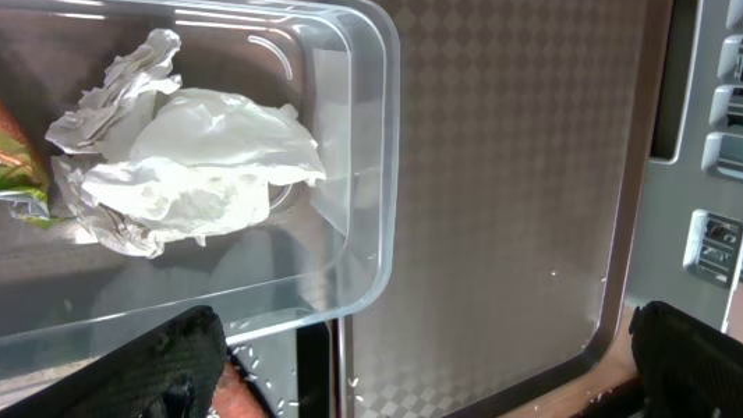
How far does the green-yellow wrapper at (3,155) sit to either side of the jaws? I need it in centimetres. -> 15.7 cm left
How much reach is still needed along the approach axis to get level with the green-yellow wrapper at (3,155)? I need it in centimetres. -> 8.2 cm
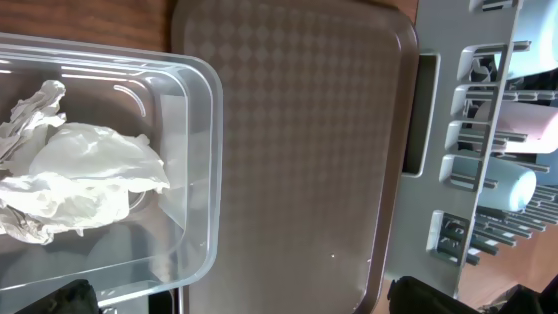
How far does the crumpled white paper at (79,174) sit to either side of the jaws? I need it in centimetres. -> 9.2 cm left
How much reach is still needed along the approach axis to get level with the crumpled white paper? I need it in centimetres. -> 9.8 cm
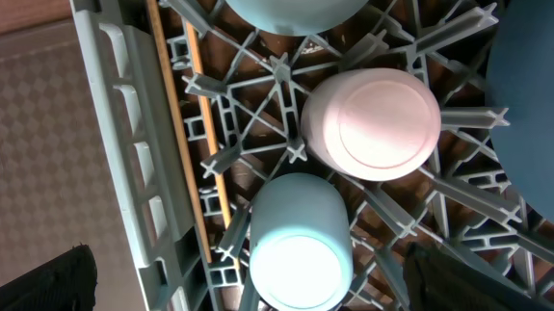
How far does the pink cup at (371,119) sit to either side of the jaws? I need it in centimetres. -> 6.3 cm right
How much reach is still needed along the approach axis to get level with the pink cup at (371,119)? I need it in centimetres. -> 7.7 cm
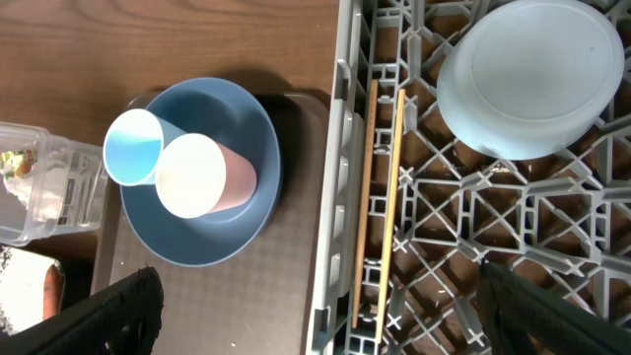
How far does the pale blue bowl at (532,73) sit to either side of the jaws? I need it in centimetres. -> 14.6 cm right
How much reach is still needed along the approach axis to get level with the pale blue bowl? I need it in centimetres. -> 14.9 cm
